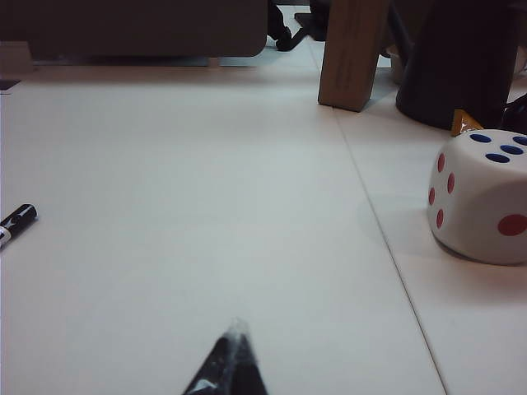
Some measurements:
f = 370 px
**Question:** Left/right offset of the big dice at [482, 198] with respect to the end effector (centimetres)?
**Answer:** Right by 15.7 centimetres

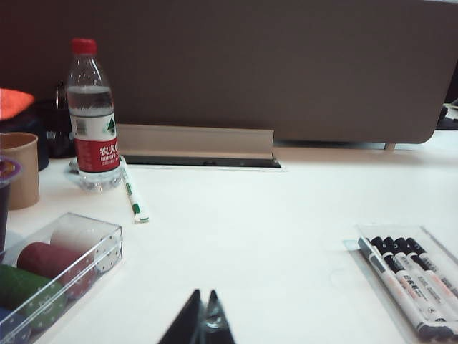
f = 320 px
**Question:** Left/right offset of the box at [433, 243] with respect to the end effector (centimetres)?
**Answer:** Right by 26.1 centimetres

